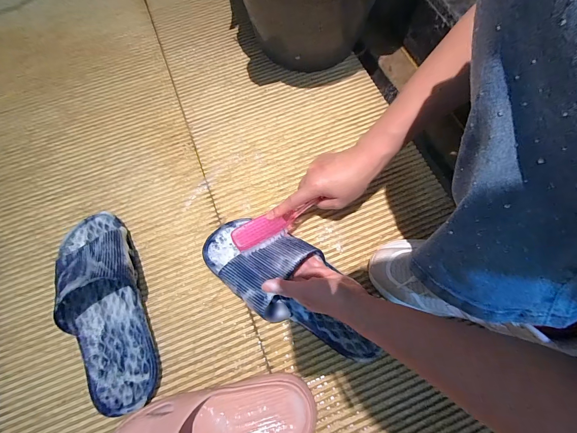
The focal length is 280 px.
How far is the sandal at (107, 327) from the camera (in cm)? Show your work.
Opposite edges: (82, 221), (122, 415)
Real size ≈ 26.3 cm
Apparent size = √((122 - 82)² + (415 - 221)²) = 198 px
Depth = focal length · real size / apparent size = 280 · 26.3 / 198 = 37.2 cm
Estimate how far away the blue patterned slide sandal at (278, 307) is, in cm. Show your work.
Opposite edges: (211, 271), (382, 349)
Real size ≈ 25.3 cm
Apparent size = √((382 - 211)² + (349 - 271)²) = 188 px
Depth = focal length · real size / apparent size = 280 · 25.3 / 188 = 37.7 cm
